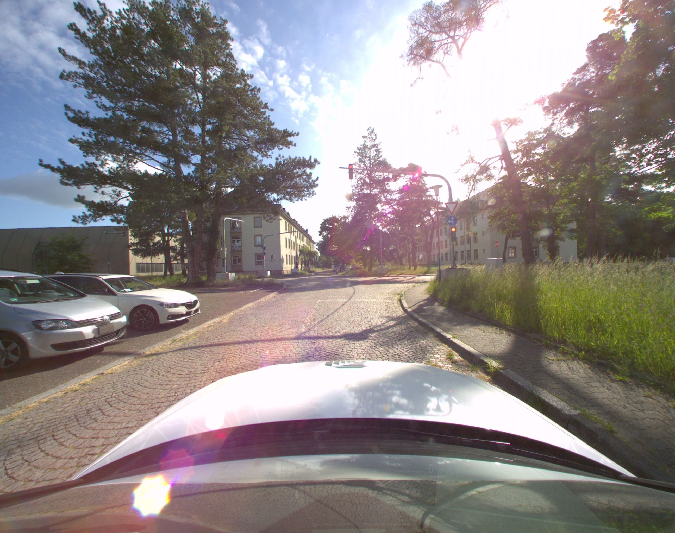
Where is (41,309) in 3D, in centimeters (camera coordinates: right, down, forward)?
(-507, 74, 426)

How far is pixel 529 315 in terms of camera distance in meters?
4.95

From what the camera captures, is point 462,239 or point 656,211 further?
point 462,239

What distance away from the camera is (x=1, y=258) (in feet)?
155

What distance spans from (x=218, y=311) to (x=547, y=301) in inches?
388

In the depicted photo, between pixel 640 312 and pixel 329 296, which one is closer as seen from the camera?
pixel 640 312

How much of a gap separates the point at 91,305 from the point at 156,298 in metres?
1.89

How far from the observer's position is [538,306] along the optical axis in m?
5.24

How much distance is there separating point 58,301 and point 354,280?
69.9ft

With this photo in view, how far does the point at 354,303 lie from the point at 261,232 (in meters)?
41.3

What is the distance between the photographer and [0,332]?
408 centimetres

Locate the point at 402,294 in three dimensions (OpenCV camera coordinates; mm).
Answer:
(2827, 1377, 11861)

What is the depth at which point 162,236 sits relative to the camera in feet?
123

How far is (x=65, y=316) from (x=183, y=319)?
2.82 m

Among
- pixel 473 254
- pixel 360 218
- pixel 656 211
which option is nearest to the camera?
pixel 656 211

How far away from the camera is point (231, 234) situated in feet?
156

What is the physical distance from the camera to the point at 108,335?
4.85m

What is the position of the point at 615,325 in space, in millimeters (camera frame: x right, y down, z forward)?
(3883, 850, 3590)

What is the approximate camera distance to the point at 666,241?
2692 inches

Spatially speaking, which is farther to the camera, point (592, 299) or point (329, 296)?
point (329, 296)

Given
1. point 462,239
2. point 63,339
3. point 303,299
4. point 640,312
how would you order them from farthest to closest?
point 462,239, point 303,299, point 63,339, point 640,312

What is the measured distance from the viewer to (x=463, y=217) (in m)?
17.3

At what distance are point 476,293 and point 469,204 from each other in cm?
1231
